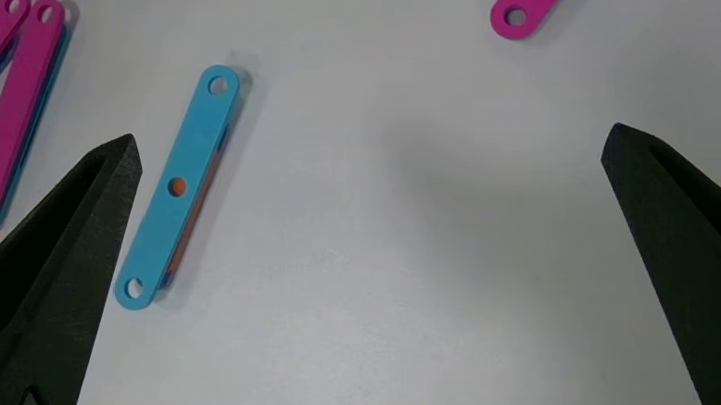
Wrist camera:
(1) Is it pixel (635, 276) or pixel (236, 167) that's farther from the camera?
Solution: In terms of distance to the camera, between pixel (635, 276) and pixel (236, 167) the larger belongs to pixel (236, 167).
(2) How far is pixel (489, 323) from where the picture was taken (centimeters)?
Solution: In this image, the depth of pixel (489, 323) is roughly 25.1 centimetres.
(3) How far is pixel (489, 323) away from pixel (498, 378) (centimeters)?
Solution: The direct distance between pixel (489, 323) and pixel (498, 378) works out to 2.2 centimetres.
